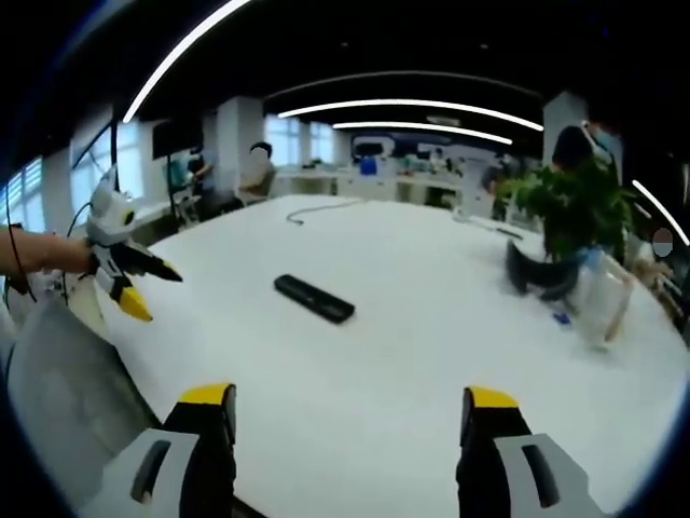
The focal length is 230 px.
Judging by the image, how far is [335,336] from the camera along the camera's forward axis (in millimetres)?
279

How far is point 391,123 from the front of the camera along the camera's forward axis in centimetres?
451.5

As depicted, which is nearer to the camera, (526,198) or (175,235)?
(526,198)

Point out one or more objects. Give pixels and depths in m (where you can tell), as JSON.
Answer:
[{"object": "clear bag", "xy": [602, 304]}, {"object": "table", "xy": [410, 356], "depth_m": 0.246}, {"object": "remote control", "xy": [313, 299], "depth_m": 0.328}]

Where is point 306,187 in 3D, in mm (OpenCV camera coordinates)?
(-589, -1364, 3267)

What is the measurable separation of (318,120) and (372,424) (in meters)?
6.288

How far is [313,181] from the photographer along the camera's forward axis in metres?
3.289

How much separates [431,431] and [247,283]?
364 mm

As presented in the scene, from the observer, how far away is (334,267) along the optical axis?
44.3 cm

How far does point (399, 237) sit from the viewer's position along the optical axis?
59.6 cm

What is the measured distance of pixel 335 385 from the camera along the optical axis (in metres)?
0.214

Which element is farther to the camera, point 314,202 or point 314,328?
point 314,202

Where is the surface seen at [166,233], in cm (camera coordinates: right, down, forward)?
(-172.2, -41.6, 168.3)

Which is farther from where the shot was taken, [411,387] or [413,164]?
[413,164]

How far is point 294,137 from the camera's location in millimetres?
4666

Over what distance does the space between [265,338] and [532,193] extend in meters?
0.604

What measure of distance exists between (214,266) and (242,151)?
10.989 feet

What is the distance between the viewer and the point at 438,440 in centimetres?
15.2
